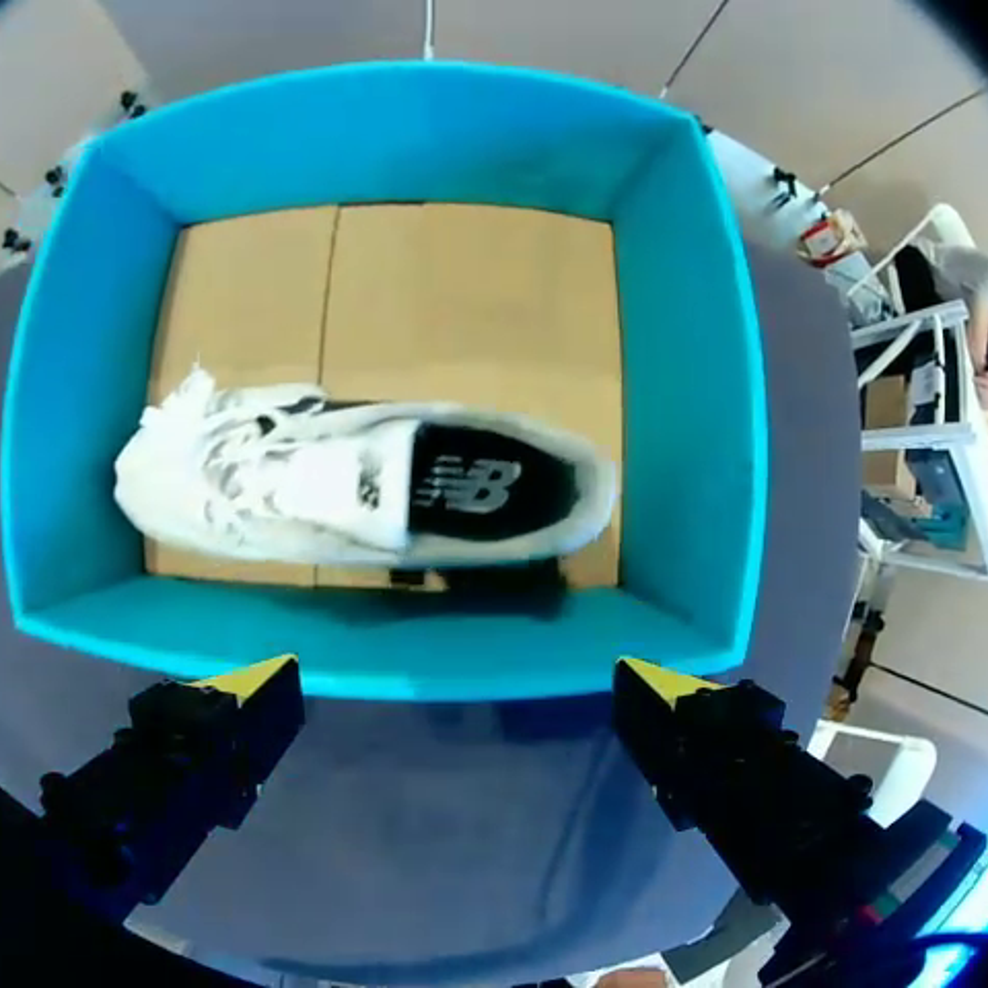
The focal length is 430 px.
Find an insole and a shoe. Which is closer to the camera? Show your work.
Insole: pixel (482, 484), depth ≈ 23.5 cm
Shoe: pixel (280, 474), depth ≈ 18.4 cm
Depths: 18.4 < 23.5
Answer: shoe
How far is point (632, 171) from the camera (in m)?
0.207
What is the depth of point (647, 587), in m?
0.252
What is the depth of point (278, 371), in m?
0.269
